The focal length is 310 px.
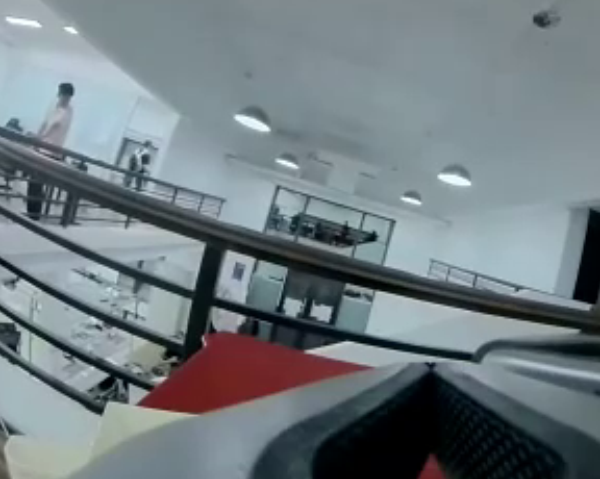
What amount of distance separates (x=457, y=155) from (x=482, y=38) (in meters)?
2.84

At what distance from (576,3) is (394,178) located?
4.97 meters

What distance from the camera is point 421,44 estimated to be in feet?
9.91

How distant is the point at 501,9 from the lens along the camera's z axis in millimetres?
2040

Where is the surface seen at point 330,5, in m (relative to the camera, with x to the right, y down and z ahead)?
(0.157, -2.615, 3.046)

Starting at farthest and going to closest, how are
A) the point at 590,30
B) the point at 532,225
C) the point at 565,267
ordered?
the point at 532,225 > the point at 565,267 > the point at 590,30

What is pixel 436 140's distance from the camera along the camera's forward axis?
16.114 ft

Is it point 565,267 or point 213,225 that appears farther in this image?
point 565,267

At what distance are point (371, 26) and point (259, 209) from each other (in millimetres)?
4509

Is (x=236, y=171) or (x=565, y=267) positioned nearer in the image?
(x=565, y=267)

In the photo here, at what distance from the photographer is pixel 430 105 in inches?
159.89

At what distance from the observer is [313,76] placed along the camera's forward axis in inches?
181.14

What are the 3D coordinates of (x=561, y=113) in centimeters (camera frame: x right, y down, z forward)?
(328.0, -165.9, 289.0)

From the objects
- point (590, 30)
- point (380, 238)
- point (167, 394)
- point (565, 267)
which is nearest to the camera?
point (167, 394)

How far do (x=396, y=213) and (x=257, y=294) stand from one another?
396.3 cm

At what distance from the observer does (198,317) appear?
1008mm

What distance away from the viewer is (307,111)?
5.84 meters

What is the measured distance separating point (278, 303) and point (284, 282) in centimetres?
53.0

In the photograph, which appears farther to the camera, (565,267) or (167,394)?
(565,267)

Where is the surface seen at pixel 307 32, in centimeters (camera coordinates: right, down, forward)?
(-6.8, -262.9, 364.9)

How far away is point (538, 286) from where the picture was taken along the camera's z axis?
343.8 cm

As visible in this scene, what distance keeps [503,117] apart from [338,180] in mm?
3603

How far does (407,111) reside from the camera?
4.49 meters
